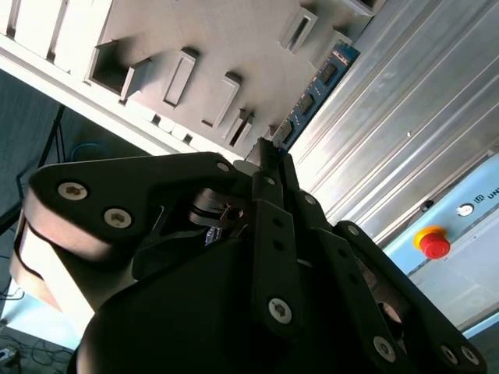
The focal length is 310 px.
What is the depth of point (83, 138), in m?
1.203
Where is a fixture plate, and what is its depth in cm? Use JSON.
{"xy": [235, 40], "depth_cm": 28.5}
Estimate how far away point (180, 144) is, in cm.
35.2
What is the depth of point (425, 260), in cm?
37.2
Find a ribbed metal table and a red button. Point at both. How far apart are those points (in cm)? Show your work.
Ribbed metal table: pixel (405, 117), depth: about 32.1 cm
Red button: pixel (434, 244), depth: about 33.4 cm
Gap across the image: about 14.1 cm
Depth gap = 33.4 - 32.1 = 1.3 cm
Straight-line distance = sqrt(gap across the image^2 + depth gap^2) = sqrt(14.1^2 + 1.3^2) = 14.2 cm
